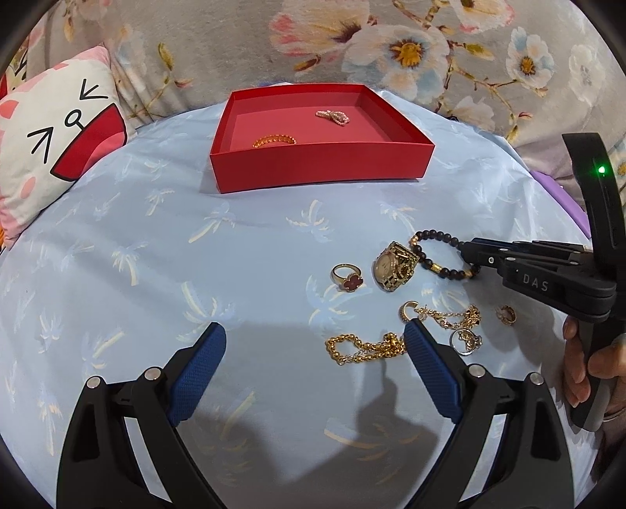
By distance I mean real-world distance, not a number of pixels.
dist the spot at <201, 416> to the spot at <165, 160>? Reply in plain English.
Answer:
Straight line: 32.2 cm.
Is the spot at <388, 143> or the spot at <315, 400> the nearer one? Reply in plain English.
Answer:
Closer: the spot at <315, 400>
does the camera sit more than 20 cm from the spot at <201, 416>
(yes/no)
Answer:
No
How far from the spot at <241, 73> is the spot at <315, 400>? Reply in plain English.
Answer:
52.4 cm or so.
